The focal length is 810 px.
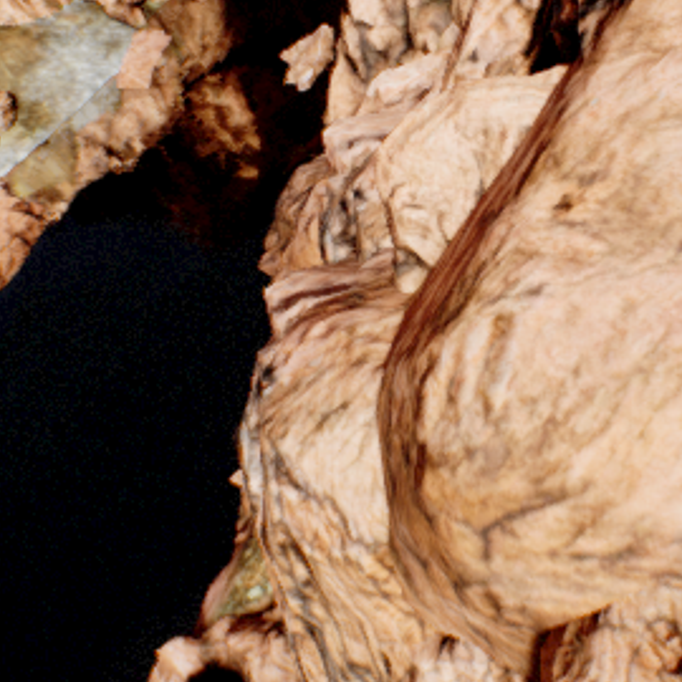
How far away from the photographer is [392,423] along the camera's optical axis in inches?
310

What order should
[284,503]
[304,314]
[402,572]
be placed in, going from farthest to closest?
[304,314] > [284,503] > [402,572]

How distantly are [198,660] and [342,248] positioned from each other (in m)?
7.22

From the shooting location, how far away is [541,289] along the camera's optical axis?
6.51 metres

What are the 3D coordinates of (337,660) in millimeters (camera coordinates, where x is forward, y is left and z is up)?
(10592, -79, -3738)

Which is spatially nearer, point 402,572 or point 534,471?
point 534,471

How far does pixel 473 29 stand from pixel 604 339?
35.2ft

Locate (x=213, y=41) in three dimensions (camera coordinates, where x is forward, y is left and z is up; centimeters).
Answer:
(2996, 461, 1118)

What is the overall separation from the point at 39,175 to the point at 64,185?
1556 millimetres

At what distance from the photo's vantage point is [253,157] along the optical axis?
2455cm

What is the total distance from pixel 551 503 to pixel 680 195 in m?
2.74

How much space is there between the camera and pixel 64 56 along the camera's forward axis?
31.4 meters

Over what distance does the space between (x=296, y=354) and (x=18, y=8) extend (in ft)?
90.2

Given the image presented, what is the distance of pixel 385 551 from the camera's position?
28.1 feet

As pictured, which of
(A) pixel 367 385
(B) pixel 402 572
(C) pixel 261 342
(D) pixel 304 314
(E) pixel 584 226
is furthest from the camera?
(C) pixel 261 342

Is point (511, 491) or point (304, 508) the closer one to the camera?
point (511, 491)

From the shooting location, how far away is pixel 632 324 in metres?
6.09

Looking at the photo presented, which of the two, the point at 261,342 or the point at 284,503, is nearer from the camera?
the point at 284,503

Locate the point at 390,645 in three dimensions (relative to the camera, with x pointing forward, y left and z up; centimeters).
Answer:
(918, -62, -314)

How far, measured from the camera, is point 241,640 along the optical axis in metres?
14.4

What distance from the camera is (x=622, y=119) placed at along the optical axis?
22.7 feet

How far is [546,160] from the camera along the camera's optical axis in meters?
7.25

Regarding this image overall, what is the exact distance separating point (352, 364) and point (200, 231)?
14981 millimetres
